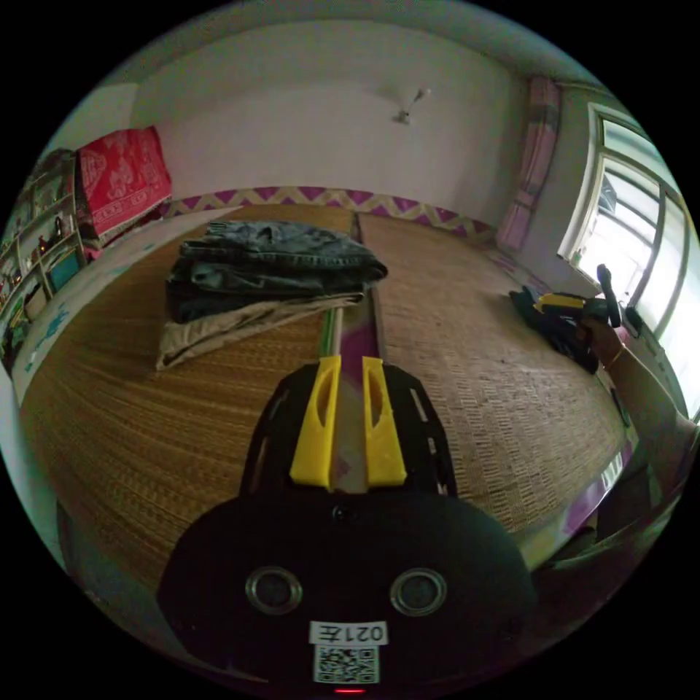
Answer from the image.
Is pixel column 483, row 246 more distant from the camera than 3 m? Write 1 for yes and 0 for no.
0
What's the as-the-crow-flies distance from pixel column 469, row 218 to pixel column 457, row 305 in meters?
My estimate is 1.86 m.
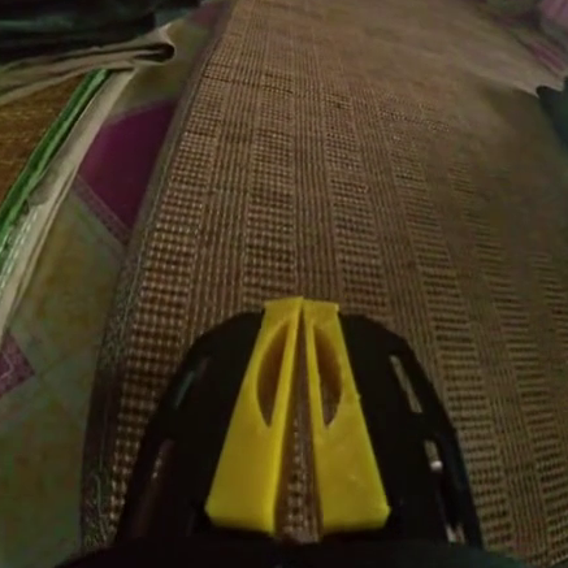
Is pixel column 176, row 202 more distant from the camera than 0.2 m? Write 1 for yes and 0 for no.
1
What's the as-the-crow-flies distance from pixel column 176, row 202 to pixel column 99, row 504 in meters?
My estimate is 0.21 m.
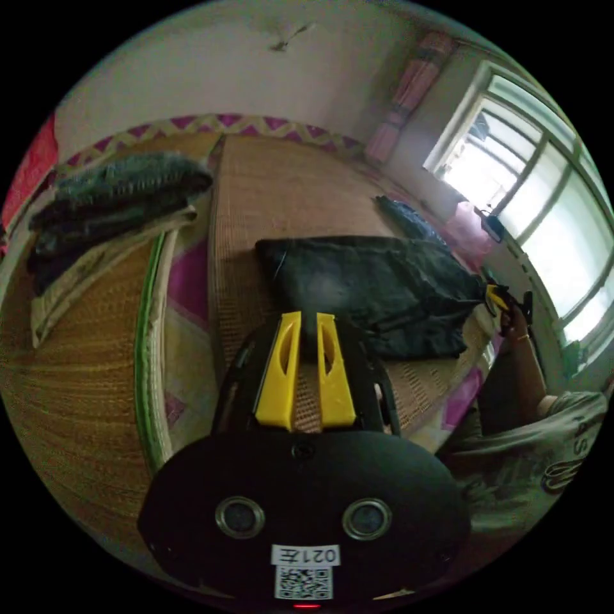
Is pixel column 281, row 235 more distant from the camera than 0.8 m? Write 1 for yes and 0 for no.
0
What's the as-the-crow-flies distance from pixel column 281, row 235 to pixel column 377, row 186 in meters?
My estimate is 1.08 m.
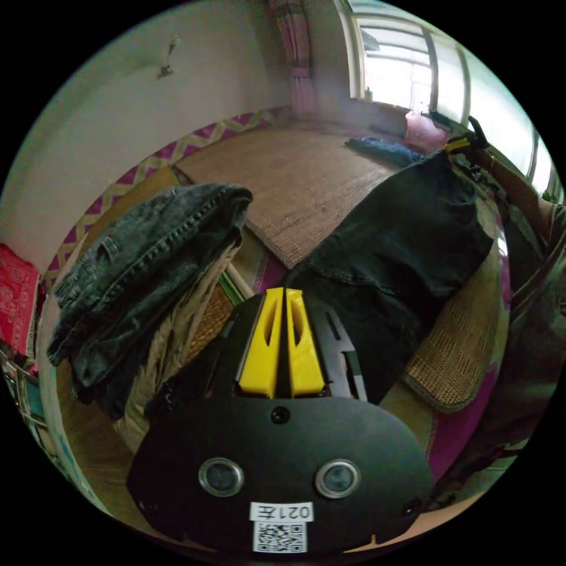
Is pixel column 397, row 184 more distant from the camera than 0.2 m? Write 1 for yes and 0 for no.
1
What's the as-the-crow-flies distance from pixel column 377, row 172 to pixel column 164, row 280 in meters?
My estimate is 0.71 m.
